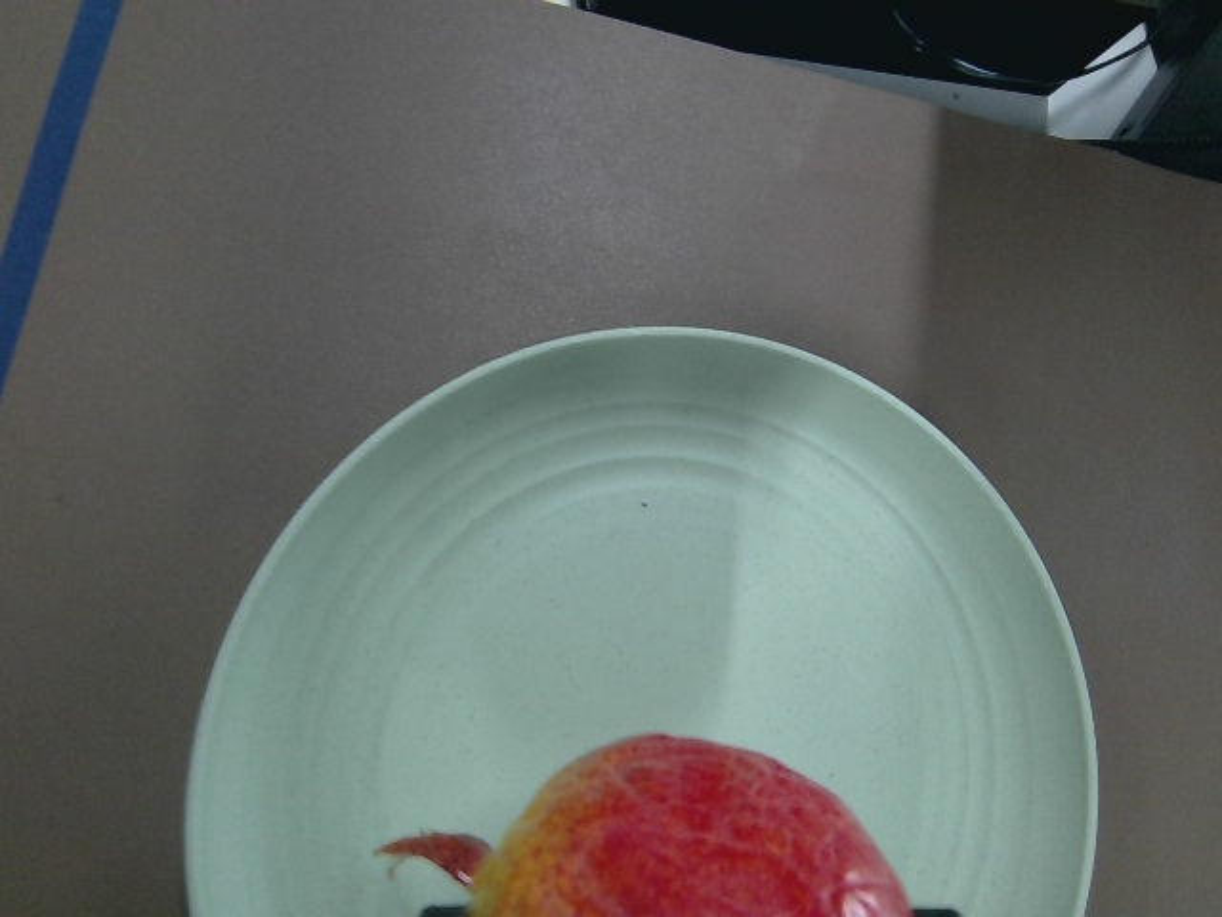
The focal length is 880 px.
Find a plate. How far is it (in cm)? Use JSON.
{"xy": [631, 530], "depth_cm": 24.9}
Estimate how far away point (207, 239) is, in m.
0.24
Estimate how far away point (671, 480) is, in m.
0.25
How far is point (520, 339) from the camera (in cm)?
25.5
